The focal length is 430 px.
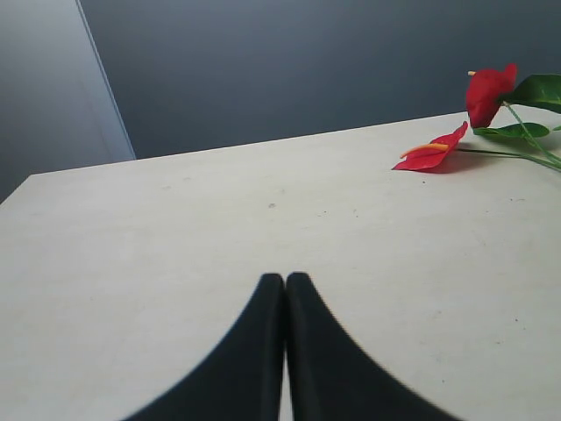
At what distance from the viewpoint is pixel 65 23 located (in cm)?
100.1

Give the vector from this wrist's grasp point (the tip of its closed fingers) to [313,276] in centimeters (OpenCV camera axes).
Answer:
(3.1, 4.9, 28.8)

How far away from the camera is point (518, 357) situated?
1.005 ft

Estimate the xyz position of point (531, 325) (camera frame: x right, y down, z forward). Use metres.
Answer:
(0.190, 0.101, 0.328)

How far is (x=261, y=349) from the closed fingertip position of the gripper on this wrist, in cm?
4.0

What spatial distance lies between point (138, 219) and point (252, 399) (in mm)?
519

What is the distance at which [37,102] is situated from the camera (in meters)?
1.082

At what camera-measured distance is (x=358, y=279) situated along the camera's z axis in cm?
39.7

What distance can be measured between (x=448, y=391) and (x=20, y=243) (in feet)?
1.656

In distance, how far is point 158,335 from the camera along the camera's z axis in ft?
1.225

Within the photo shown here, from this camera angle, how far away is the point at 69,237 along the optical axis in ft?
1.766

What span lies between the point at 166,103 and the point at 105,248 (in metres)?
0.684

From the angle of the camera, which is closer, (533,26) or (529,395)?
(529,395)

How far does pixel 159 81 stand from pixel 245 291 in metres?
0.821

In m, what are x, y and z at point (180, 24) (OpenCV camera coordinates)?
(-0.232, -0.391, 1.023)

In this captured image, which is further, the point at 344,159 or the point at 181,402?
the point at 344,159

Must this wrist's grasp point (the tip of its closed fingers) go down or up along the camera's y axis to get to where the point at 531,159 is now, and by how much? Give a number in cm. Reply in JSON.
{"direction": "up", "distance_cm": 7.1}

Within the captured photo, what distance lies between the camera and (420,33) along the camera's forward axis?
3.448ft

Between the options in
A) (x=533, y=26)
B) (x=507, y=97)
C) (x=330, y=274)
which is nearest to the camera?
(x=330, y=274)

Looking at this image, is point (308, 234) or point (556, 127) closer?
point (308, 234)

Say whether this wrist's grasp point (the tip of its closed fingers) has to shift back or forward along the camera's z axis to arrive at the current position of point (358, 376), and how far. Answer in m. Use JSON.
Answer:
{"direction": "back", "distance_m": 0.049}

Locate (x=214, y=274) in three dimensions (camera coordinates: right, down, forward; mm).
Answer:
(-65, 84, 432)

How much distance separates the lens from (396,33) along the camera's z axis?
104.9 centimetres

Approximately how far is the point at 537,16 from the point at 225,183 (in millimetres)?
900

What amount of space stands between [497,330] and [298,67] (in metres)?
0.868

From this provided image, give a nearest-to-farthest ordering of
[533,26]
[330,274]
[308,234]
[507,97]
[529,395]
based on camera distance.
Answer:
[529,395], [330,274], [308,234], [507,97], [533,26]

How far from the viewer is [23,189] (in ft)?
2.261
